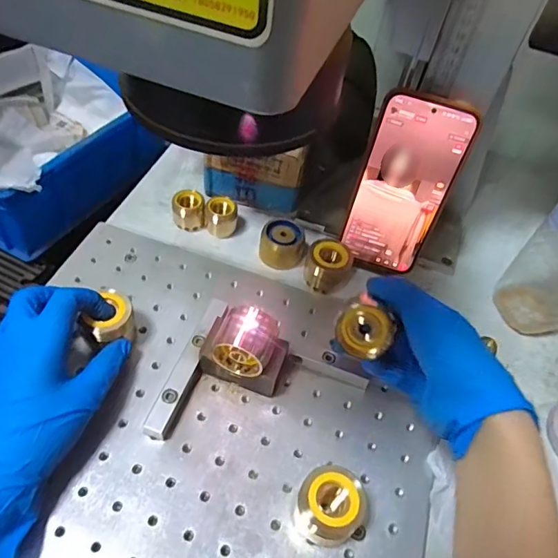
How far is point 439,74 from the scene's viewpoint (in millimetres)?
368

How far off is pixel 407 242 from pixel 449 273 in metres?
0.067

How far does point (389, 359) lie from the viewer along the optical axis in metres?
0.340

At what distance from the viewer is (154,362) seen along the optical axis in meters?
0.381

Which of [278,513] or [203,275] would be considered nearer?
[278,513]

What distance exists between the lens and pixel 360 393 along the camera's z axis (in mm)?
383

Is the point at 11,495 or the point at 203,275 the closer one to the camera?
the point at 11,495

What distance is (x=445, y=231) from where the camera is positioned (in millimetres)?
512

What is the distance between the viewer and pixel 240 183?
495 mm

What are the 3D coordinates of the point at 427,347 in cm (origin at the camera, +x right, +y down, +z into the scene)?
(9.3, 4.3, 30.5)

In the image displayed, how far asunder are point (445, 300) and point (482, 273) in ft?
0.194

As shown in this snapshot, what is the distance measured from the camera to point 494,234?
1.760ft

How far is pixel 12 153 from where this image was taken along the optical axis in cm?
78.5

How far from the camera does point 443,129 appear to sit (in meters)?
0.382

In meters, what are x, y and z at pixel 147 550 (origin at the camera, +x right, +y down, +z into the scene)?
(-0.081, 0.168, 0.301)

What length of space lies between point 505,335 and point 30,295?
39.6cm

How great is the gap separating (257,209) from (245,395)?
21.4cm

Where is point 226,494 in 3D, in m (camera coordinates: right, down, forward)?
(-0.035, 0.144, 0.326)

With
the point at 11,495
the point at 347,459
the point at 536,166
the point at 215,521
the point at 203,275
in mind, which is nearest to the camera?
the point at 11,495

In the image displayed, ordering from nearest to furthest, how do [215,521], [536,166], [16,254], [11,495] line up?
[11,495]
[215,521]
[536,166]
[16,254]

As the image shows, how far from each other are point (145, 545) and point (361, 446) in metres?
0.160

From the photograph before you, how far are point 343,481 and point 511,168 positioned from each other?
0.470 m

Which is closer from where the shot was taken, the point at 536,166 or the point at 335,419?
the point at 335,419
